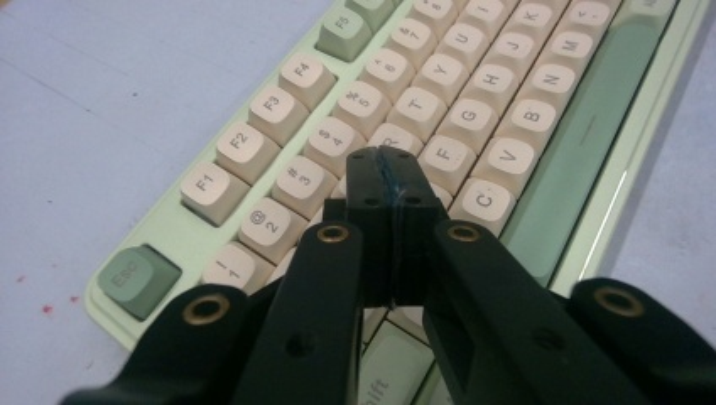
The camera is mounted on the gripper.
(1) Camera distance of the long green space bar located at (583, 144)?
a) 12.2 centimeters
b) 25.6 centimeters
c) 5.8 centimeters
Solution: a
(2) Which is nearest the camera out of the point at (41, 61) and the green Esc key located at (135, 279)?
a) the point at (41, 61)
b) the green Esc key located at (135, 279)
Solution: b
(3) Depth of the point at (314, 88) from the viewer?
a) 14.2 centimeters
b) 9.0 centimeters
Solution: a
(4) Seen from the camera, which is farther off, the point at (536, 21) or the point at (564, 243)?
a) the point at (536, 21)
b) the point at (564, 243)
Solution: a
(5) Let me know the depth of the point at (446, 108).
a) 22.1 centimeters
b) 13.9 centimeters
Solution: b
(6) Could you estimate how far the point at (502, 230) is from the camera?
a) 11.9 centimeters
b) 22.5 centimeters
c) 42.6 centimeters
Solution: a
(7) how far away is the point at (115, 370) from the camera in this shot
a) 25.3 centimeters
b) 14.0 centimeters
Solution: b
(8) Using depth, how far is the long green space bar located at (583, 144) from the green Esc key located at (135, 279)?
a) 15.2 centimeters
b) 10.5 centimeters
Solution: a
